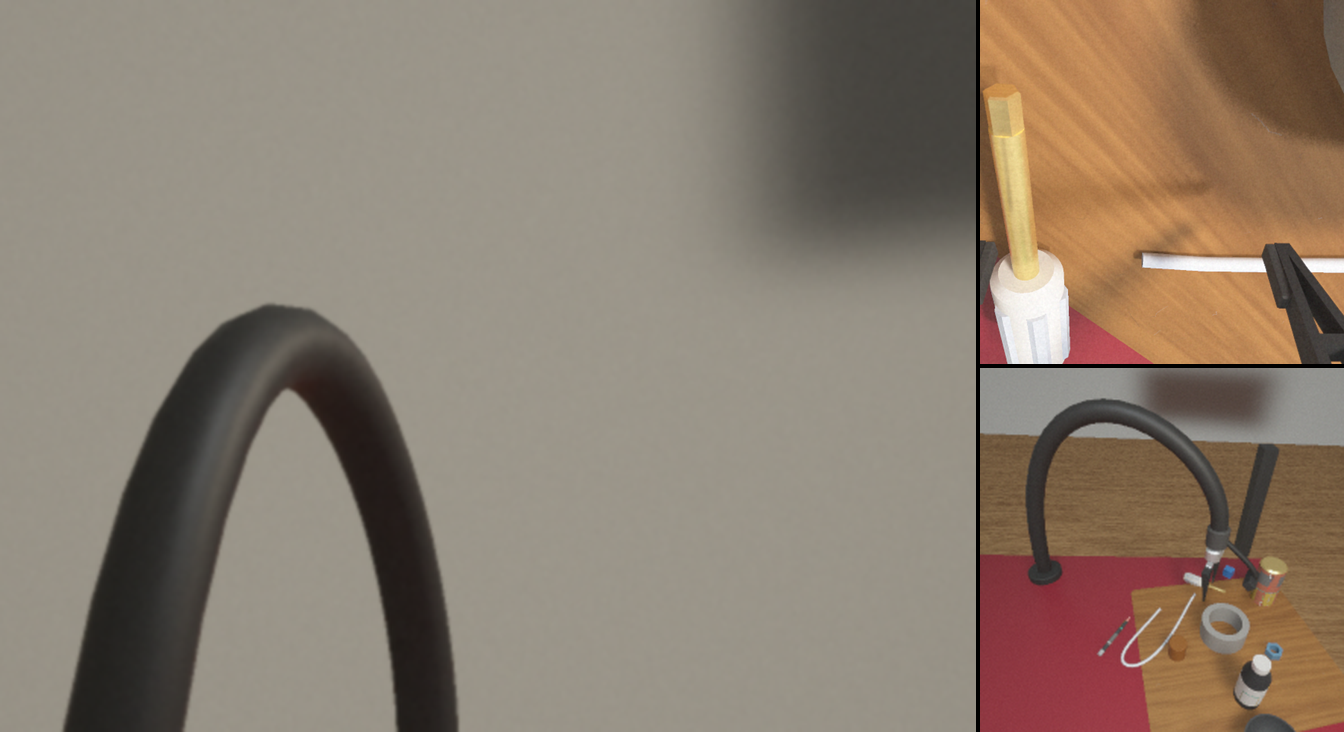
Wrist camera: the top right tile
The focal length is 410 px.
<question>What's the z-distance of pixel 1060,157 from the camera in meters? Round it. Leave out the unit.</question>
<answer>0.12</answer>
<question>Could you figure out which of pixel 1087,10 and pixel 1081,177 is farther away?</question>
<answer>pixel 1081,177</answer>
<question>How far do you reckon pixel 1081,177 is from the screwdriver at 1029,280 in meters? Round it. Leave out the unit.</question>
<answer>0.04</answer>
